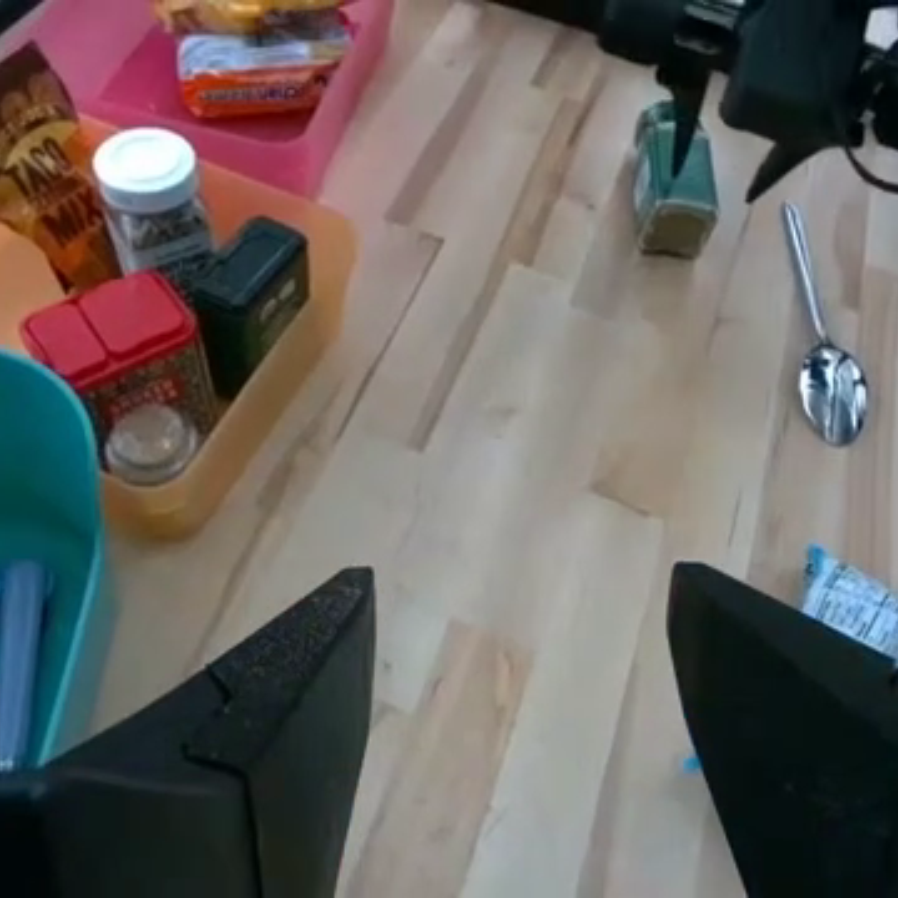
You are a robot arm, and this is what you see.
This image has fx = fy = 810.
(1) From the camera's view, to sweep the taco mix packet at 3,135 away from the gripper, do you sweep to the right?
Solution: No.
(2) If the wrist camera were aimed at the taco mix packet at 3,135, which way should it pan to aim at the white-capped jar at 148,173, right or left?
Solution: Right.
